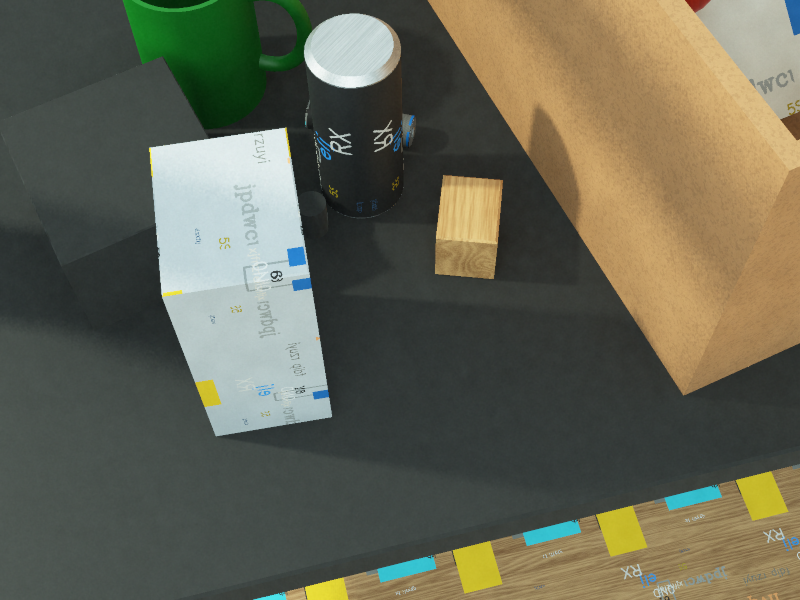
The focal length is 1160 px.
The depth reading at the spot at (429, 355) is 685 mm.
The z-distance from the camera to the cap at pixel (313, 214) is 705 mm.
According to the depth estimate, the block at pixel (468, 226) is 679 mm from the camera.
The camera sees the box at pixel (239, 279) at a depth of 524 mm.
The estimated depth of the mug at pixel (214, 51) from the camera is 711 mm.
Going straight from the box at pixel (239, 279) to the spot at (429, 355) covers 189 mm.
